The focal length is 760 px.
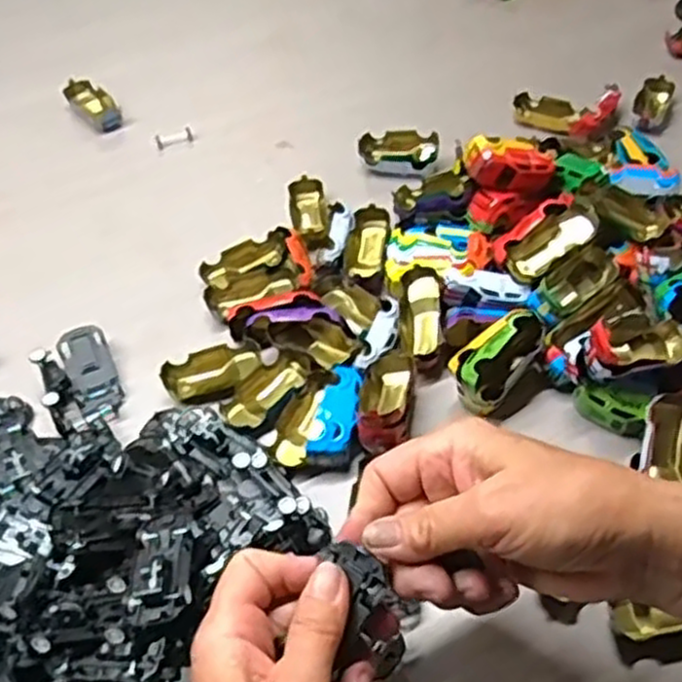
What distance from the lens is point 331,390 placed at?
46.4 centimetres

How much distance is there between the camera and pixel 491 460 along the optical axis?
0.305 m

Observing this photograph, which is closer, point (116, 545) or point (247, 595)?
point (247, 595)

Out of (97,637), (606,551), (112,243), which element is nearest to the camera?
(606,551)

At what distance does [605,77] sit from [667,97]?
5.7 centimetres

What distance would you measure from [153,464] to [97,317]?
6.74 inches

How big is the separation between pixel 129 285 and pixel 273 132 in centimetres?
21.2

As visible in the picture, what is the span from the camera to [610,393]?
453mm

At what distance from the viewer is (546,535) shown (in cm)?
28.3

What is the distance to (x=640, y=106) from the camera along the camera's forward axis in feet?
2.235

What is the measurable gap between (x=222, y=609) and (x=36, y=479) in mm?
179

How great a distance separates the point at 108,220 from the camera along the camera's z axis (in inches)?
24.75

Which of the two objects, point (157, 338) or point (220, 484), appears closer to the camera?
point (220, 484)

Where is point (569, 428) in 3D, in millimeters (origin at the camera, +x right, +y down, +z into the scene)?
(144, 55, 469)

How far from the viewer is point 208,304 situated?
21.26 inches

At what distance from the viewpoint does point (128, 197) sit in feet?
2.117

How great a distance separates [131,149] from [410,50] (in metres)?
0.304

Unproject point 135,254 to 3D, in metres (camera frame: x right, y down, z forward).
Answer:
(-0.156, -0.065, 0.603)

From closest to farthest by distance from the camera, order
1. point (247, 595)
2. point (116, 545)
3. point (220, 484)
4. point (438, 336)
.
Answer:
point (247, 595), point (116, 545), point (220, 484), point (438, 336)

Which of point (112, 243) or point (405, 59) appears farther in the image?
point (405, 59)

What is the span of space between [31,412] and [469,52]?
535 mm

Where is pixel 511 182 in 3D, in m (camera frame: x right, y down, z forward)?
(0.122, -0.112, 0.547)

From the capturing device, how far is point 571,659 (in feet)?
1.229
